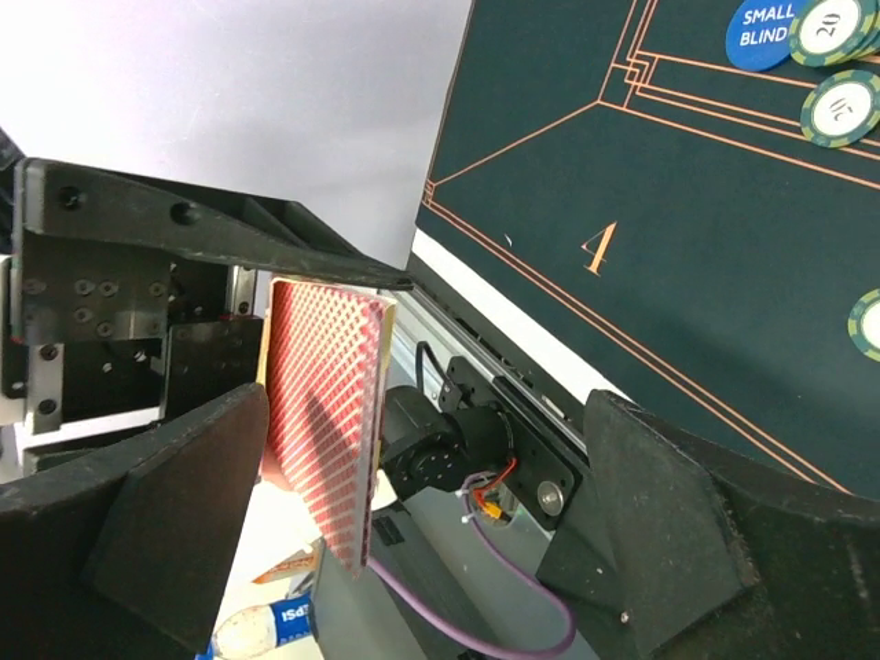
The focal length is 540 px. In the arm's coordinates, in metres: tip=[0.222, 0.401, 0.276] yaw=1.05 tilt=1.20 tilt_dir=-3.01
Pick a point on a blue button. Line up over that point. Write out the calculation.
Blue button: at (759, 26)
Going straight down, the gripper lands at: (426, 396)
Gap right in the picture ~ -0.043 m (measured parallel to the ground, though from here the point appears right of the landing spot)
Gap up in the picture ~ 0.196 m
Picture right, in the arm's axes = (cos(yaw), sin(yaw)) = (cos(1.05), sin(1.05)) = (0.498, 0.867)
Picture up, in the arm's axes = (-sin(yaw), cos(yaw)) = (-0.867, 0.498)
Move = gap right * picture right + gap up * picture up = -0.043 * (0.498, 0.867) + 0.196 * (-0.867, 0.498) = (-0.191, 0.060) m
New position = tip + move = (0.222, 0.401) + (-0.191, 0.060) = (0.031, 0.461) m
Length of the move = sqrt((-0.191)**2 + 0.060**2) = 0.200 m
Lined up before moving (within 0.02 m)? 0.200 >= 0.02, so no
